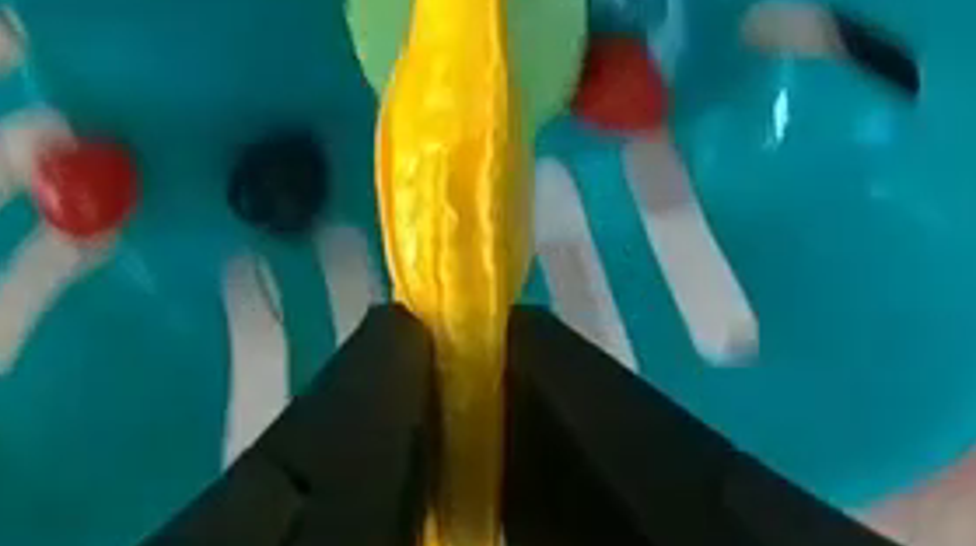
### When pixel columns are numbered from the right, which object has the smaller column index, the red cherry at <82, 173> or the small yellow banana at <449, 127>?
The small yellow banana

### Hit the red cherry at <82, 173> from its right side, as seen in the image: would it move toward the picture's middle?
No

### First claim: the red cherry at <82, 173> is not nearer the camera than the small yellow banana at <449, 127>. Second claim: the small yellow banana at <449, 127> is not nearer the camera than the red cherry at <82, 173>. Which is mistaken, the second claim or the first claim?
The second claim

